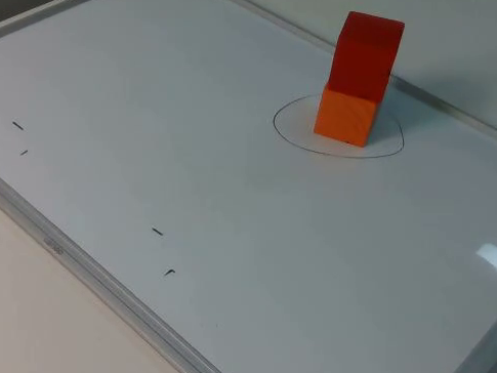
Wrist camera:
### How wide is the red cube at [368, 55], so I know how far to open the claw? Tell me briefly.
The red cube at [368, 55]: about 4.8 centimetres.

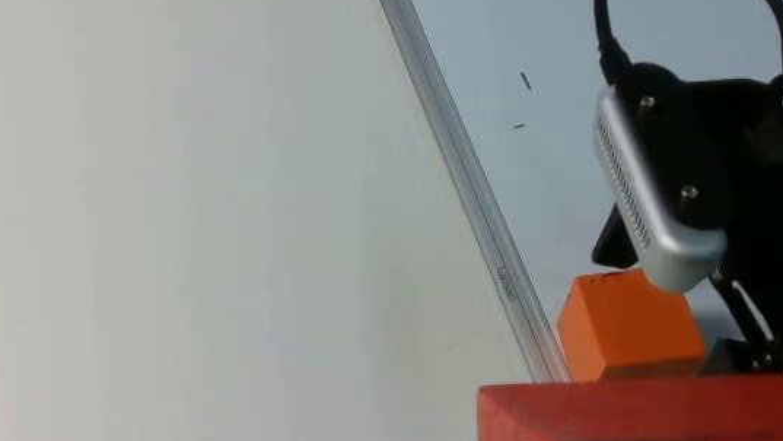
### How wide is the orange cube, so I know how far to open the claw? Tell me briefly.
The orange cube: about 6.9 centimetres.

